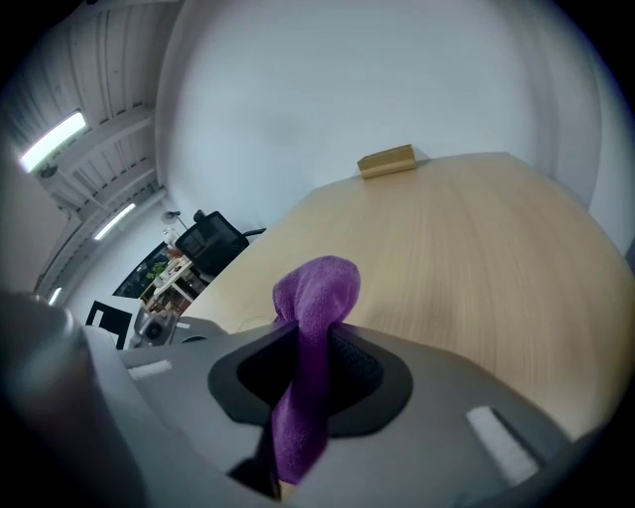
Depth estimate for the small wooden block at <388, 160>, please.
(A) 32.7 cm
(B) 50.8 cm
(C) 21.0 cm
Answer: (B) 50.8 cm
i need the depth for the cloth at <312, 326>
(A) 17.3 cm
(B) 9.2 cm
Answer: (B) 9.2 cm
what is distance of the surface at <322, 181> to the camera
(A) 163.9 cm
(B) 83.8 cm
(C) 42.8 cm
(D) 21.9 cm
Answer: (B) 83.8 cm
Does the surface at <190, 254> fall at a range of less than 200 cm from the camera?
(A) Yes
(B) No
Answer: (A) Yes
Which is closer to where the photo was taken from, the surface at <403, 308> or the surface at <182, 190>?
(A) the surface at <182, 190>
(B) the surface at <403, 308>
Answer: (B) the surface at <403, 308>
